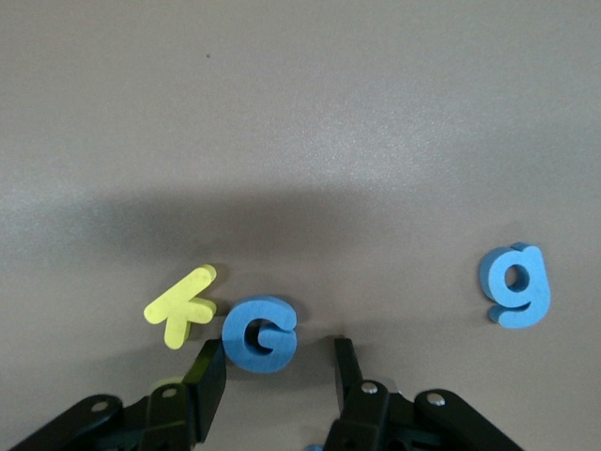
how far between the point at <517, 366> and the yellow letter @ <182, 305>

The distance from the point at <517, 366> to the yellow letter @ <182, 305> is 14.5 centimeters.

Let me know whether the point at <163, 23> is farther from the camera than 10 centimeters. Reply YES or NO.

YES

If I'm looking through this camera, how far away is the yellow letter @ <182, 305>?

From the viewpoint of this photo, the yellow letter @ <182, 305> is 14.7 centimeters away.

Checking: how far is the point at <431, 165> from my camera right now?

In camera coordinates, the point at <431, 165> has a depth of 14.8 centimeters.

